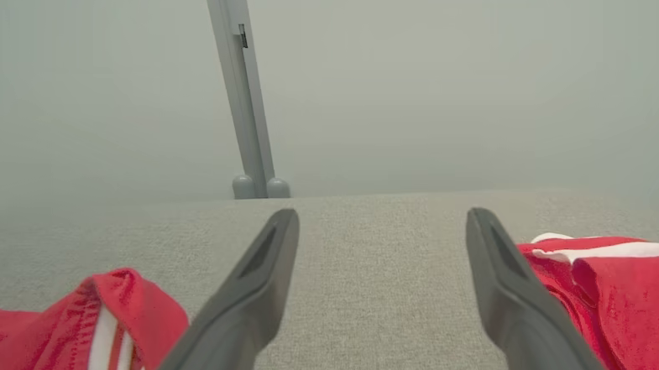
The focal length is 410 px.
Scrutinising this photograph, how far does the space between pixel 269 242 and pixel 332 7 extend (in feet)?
1.944

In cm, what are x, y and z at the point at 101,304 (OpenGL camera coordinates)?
(-8.9, -4.7, -17.2)

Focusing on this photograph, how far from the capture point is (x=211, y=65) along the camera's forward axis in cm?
69.3

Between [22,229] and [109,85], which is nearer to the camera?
[22,229]

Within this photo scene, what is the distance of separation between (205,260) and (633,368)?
300 millimetres

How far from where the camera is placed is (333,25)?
63.1 centimetres

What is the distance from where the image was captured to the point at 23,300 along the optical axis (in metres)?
0.327

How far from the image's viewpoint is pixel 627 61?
60.8 cm

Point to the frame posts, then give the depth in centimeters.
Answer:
(231,16), 64.9 centimeters

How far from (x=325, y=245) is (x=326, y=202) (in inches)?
3.34

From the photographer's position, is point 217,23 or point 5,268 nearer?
point 5,268

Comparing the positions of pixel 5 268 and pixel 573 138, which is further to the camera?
pixel 573 138

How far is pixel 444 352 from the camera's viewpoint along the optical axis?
250 mm

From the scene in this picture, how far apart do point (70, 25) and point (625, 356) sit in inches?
31.76

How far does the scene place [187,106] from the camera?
732 millimetres

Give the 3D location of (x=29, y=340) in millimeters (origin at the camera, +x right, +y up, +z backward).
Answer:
(-118, -61, -173)

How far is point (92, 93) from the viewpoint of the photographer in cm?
73.2

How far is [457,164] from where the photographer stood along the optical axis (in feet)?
2.379
